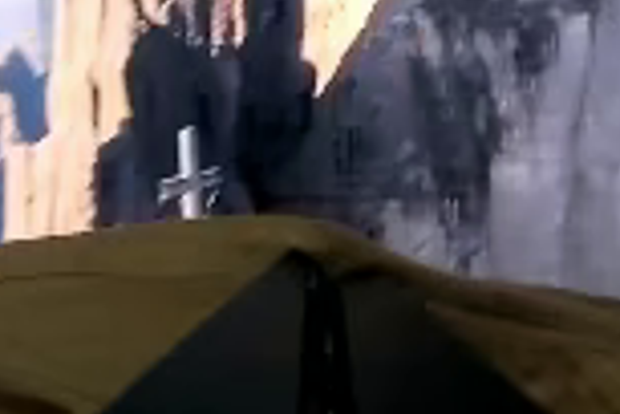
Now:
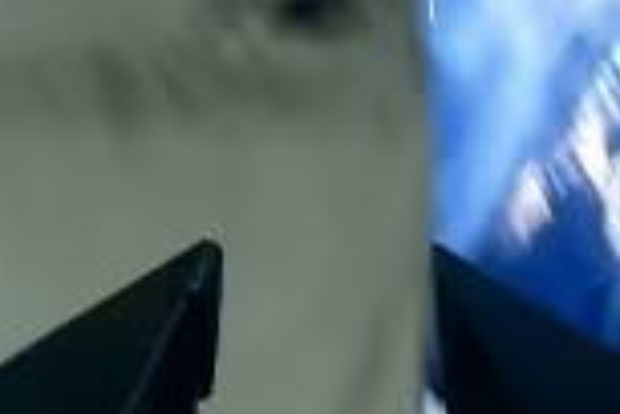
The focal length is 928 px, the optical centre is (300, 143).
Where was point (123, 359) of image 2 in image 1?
on the gripper
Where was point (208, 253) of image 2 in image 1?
on the gripper
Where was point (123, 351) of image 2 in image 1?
on the gripper
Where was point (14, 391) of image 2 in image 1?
on the gripper
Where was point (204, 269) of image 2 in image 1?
on the gripper
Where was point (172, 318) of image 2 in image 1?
on the gripper
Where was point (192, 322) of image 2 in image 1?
on the gripper
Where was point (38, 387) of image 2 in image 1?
on the gripper
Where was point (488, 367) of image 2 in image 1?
on the gripper
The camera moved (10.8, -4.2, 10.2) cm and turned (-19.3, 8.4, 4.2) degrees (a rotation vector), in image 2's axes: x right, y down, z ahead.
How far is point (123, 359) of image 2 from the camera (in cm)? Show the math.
In image 1: it moves with the camera, so can't triangulate
Estimated depth ≈ 11.7 cm
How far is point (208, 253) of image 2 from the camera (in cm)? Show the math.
In image 1: it moves with the camera, so can't triangulate
Estimated depth ≈ 16.0 cm
